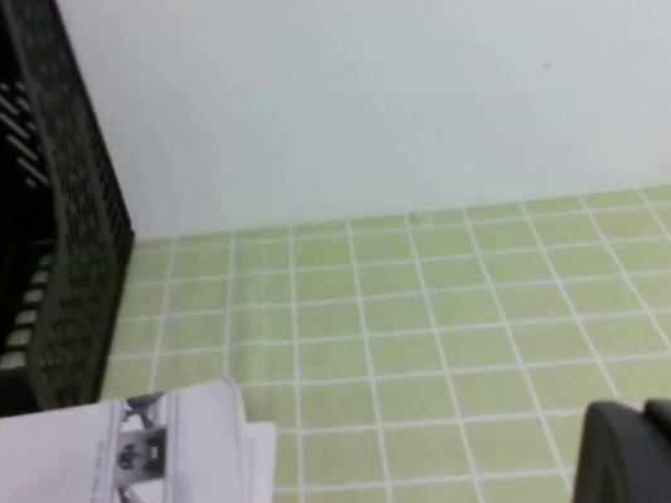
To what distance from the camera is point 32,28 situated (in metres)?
0.423

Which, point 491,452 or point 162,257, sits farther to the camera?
point 162,257

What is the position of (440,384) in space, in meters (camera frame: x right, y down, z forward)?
(0.060, 0.077, 0.445)

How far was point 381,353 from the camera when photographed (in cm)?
46.6

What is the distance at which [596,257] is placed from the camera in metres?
0.529

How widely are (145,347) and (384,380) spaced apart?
15.0cm

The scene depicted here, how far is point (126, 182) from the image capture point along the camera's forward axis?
54.2cm

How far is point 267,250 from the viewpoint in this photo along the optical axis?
0.548 m

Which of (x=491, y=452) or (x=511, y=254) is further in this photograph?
(x=511, y=254)

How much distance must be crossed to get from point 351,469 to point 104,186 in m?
0.248

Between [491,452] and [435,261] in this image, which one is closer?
[491,452]

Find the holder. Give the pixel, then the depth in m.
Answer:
(67, 222), 0.424 m

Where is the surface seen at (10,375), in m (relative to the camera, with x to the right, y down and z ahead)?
(-0.143, 0.054, 0.338)

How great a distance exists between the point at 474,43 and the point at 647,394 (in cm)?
24.2

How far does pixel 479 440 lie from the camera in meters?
0.414

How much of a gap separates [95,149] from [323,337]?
0.193 m

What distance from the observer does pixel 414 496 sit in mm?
388

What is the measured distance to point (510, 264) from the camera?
0.526 m
